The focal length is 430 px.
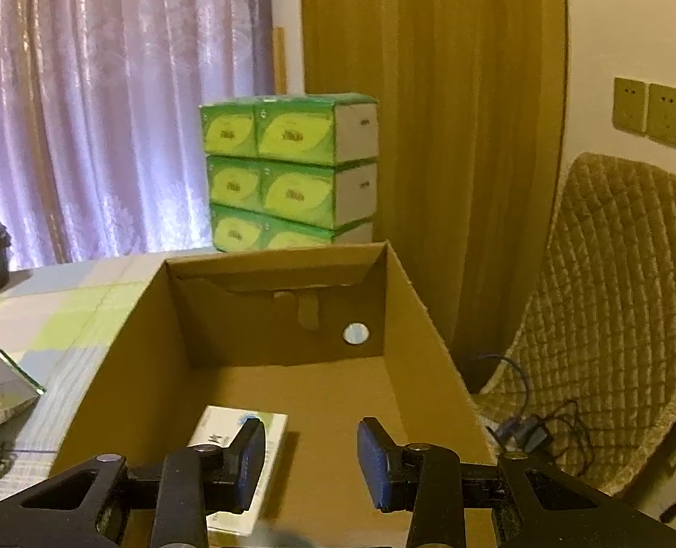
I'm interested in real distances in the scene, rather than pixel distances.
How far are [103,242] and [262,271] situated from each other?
1.375 m

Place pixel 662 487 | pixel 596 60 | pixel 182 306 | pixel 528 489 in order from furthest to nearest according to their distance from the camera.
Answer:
1. pixel 596 60
2. pixel 662 487
3. pixel 182 306
4. pixel 528 489

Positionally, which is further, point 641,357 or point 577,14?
point 577,14

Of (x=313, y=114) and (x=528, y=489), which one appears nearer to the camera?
(x=528, y=489)

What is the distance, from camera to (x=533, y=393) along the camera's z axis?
773 millimetres

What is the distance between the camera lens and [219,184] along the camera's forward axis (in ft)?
2.173

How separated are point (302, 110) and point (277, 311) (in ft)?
0.840

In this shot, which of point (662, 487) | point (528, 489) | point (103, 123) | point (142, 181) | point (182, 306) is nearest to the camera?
point (528, 489)

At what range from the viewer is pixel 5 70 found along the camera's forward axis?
1104 mm

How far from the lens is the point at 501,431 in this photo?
0.644 meters

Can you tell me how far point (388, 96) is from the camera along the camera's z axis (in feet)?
2.250

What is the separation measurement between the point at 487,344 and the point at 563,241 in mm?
338

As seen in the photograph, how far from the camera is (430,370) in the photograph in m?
0.279

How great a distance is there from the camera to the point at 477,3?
63.5 centimetres

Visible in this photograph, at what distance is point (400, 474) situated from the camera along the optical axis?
9.4 cm

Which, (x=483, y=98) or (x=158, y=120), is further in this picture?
(x=158, y=120)

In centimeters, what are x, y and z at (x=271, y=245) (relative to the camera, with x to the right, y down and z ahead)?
(-9.4, -4.2, 62.9)

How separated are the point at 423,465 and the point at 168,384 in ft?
1.078

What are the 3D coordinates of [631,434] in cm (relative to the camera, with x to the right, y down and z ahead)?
(43.2, 21.5, 50.4)

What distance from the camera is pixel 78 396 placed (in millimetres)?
397

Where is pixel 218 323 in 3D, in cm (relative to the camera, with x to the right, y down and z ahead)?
(-11.7, 4.7, 41.8)

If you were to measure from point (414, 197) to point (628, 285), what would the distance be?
0.393 metres

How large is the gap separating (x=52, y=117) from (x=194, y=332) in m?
1.343
